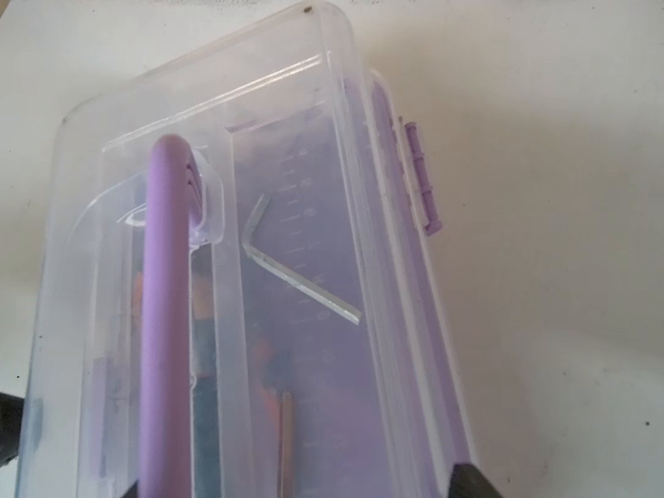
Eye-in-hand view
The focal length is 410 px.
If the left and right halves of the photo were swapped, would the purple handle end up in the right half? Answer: yes
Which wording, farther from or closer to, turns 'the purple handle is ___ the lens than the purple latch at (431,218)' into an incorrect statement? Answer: farther from
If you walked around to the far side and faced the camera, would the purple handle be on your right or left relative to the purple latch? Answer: right
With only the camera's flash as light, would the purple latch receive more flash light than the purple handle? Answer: no
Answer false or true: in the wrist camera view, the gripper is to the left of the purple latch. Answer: true
